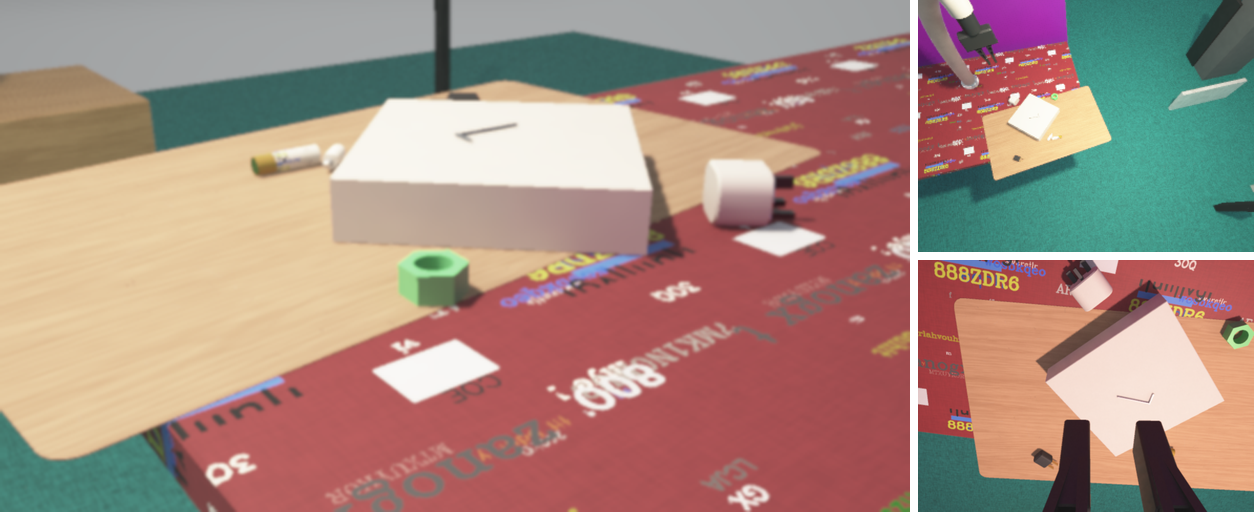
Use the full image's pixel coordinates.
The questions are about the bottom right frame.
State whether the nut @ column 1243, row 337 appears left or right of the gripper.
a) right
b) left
a)
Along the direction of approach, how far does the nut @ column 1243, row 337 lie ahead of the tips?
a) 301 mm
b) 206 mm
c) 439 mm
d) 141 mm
a)
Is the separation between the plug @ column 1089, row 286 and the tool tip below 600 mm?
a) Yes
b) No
a)
